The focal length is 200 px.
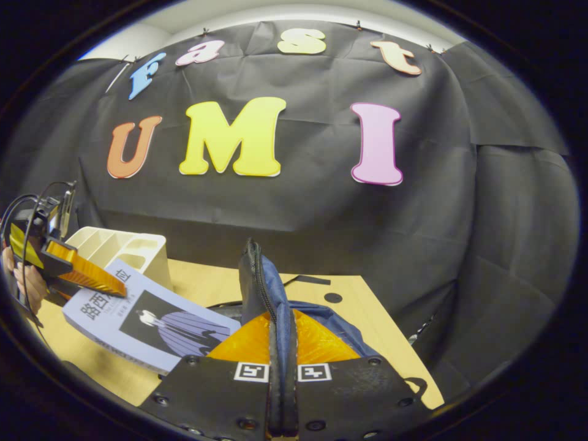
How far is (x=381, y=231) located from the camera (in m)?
0.602

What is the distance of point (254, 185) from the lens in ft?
1.958

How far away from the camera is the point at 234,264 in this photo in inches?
25.78

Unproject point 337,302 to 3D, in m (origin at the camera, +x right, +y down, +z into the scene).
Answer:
(0.132, 0.265, 0.533)

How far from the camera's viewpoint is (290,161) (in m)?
0.578

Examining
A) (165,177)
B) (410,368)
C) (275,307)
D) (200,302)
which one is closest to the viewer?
(275,307)

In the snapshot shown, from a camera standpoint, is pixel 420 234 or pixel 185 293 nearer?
pixel 185 293

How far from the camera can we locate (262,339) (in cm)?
9.0

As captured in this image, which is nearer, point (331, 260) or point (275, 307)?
point (275, 307)

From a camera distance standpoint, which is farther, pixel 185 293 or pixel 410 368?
pixel 185 293

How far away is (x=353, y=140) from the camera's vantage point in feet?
1.783

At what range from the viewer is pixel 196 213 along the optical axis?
614mm

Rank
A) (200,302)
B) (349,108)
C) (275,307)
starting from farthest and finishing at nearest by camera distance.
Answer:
(349,108) > (200,302) > (275,307)

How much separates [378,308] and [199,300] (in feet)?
1.676

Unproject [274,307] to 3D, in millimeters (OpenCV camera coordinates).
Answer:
(-13, 67, 125)

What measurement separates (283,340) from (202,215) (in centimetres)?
60.9

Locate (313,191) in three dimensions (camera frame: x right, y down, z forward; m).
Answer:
(0.057, -0.098, 0.585)

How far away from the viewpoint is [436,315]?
0.604 m

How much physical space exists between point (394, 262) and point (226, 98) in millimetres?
857

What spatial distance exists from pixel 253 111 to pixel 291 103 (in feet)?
0.399

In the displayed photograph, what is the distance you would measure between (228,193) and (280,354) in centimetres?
58.9

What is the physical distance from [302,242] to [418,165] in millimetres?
476

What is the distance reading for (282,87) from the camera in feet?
1.770
